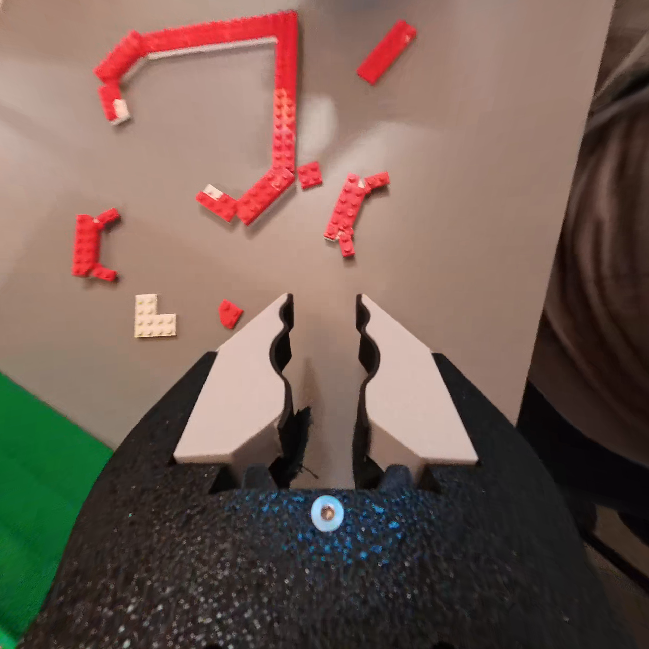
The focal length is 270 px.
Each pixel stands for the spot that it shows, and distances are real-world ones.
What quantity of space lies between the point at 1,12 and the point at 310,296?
0.401 m

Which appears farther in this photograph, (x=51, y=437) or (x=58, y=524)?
(x=51, y=437)

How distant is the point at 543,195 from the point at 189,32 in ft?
0.962

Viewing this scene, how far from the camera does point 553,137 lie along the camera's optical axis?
18.0cm

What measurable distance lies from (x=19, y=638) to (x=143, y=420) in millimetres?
98

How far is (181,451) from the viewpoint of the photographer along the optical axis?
0.063 meters

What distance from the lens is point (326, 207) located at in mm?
196

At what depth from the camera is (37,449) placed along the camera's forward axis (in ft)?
0.535

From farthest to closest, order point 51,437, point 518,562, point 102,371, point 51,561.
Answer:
point 102,371 > point 51,437 > point 51,561 > point 518,562

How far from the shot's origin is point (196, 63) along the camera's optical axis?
22.1 centimetres

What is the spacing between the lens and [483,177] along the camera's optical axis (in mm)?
184

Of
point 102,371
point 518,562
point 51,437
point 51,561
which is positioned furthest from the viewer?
point 102,371

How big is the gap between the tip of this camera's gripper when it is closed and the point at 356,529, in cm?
11.6

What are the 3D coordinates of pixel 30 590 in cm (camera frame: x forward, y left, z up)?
(10.2, 11.0, -10.0)

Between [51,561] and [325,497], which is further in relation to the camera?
[51,561]

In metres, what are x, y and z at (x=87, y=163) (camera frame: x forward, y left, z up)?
(0.225, 0.196, 0.133)

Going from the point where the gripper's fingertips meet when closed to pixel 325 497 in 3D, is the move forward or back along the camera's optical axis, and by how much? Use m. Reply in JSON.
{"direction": "back", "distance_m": 0.100}

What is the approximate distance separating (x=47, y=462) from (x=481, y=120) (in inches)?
13.75

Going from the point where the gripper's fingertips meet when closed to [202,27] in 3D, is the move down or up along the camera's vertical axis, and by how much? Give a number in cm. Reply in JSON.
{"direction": "up", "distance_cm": 21.8}

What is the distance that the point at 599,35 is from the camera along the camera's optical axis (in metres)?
0.182

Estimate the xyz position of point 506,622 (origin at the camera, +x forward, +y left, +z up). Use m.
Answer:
(0.038, -0.026, -0.042)

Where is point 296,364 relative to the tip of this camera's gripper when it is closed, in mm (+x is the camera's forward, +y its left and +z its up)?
(36, 20, -43)

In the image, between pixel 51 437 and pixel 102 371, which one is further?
pixel 102 371

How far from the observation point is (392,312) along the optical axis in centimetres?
18.4

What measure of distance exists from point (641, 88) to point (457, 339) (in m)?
0.155

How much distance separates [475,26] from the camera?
194 mm

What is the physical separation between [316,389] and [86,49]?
0.351m
